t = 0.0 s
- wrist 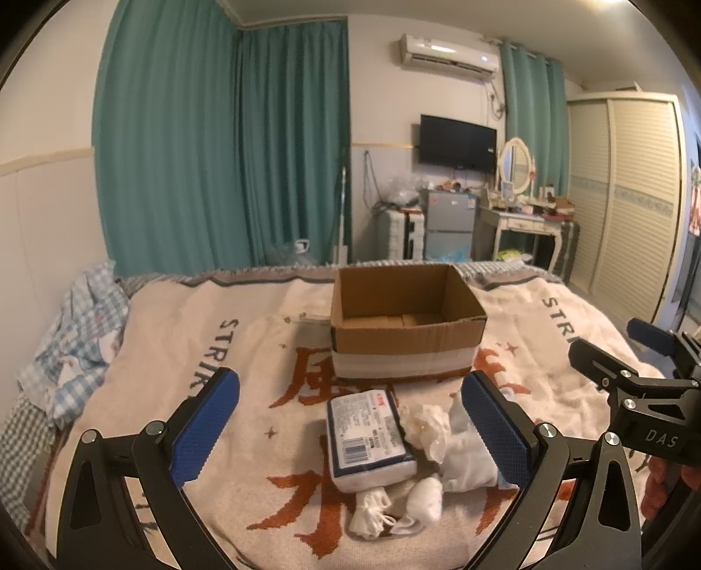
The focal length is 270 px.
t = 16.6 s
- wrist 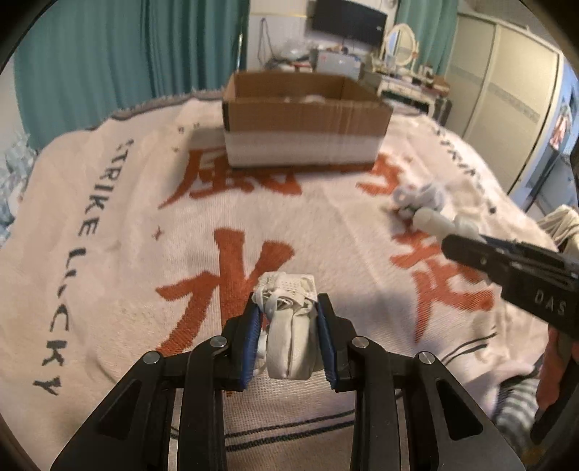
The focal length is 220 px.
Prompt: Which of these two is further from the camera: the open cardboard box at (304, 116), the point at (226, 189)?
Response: That would be the point at (226, 189).

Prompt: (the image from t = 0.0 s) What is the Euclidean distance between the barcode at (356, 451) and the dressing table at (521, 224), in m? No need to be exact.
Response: My estimate is 2.2 meters.

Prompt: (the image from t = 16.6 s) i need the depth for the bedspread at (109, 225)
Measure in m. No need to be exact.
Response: Maybe 0.2 meters.

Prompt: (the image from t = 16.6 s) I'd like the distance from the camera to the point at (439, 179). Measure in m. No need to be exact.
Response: That's 0.3 meters.

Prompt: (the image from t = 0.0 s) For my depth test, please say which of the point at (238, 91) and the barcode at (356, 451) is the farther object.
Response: The point at (238, 91) sits farther back.

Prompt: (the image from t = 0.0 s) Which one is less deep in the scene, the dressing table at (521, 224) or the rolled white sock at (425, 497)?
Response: The rolled white sock is closest.

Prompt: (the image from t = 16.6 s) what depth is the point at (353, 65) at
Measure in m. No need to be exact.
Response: It's 1.4 meters away.

